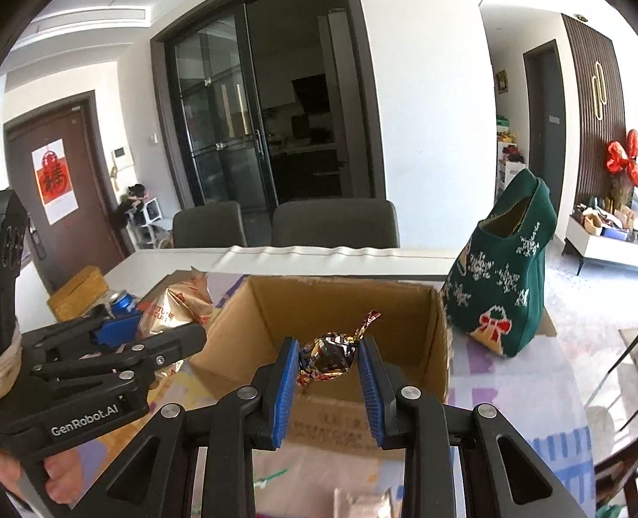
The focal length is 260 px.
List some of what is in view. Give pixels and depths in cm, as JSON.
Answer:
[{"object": "foil-wrapped candy", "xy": [331, 354], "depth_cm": 11.3}, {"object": "green knitted stocking", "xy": [506, 287], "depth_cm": 27.3}]

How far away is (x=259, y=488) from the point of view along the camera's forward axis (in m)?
0.206

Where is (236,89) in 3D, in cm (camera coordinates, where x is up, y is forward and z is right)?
(110.6, 136.6, -53.7)

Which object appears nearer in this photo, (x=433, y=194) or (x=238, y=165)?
(x=433, y=194)

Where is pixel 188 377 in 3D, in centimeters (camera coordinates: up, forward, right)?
(-19.7, 36.9, -22.4)

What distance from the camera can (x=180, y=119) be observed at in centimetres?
155.7

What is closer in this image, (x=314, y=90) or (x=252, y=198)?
(x=252, y=198)

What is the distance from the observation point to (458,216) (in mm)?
1251

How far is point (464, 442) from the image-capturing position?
0.186ft

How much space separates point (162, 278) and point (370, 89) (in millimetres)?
1201

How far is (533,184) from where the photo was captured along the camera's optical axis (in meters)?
0.253

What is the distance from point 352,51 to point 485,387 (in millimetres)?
1532

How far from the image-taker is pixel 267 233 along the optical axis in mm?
1883

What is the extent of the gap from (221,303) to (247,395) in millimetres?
519

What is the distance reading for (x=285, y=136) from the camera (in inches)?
136.54

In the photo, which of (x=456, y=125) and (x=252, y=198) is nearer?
(x=456, y=125)

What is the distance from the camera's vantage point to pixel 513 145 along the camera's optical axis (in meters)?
2.491

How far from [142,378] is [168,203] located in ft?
7.279
